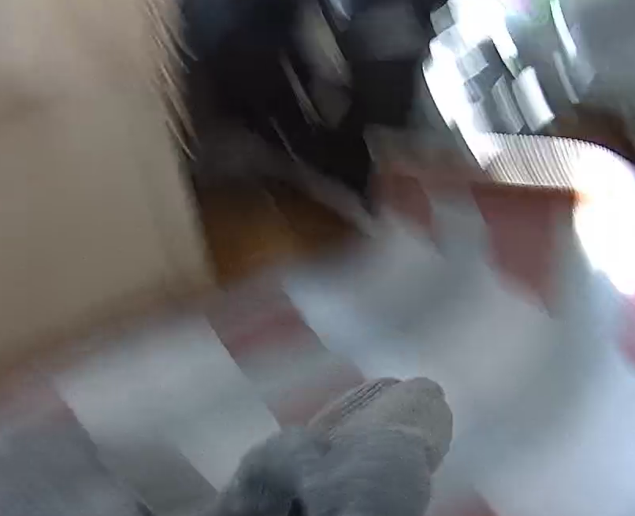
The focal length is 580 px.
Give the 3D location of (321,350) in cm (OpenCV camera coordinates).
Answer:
(0.3, 6.6, 41.4)

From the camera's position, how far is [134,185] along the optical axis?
0.50 meters

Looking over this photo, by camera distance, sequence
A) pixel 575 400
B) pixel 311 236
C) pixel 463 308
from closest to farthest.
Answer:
pixel 575 400
pixel 463 308
pixel 311 236

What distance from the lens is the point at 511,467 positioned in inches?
11.58

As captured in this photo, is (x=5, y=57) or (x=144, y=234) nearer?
(x=5, y=57)

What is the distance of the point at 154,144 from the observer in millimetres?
491

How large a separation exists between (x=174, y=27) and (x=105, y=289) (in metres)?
0.24

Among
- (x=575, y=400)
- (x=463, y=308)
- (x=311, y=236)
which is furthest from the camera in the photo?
(x=311, y=236)

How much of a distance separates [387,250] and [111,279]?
0.826 ft

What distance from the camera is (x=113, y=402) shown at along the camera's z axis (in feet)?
1.25

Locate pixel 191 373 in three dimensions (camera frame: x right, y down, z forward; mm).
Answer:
(-93, 83, 415)

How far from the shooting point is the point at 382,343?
40.7cm

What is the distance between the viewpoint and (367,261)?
1.681 ft

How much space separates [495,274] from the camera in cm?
42.6

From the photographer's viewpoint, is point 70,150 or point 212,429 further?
point 70,150

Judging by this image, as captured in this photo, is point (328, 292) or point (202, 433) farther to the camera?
point (328, 292)

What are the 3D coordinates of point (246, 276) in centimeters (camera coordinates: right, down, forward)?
(-6.4, 1.7, 53.0)

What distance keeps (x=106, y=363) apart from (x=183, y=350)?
0.06m

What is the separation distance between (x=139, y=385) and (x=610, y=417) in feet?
1.05

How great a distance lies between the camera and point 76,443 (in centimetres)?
32.5

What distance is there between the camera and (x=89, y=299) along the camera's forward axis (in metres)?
0.51

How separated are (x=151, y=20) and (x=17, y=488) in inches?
14.58

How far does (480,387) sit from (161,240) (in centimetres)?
31.7
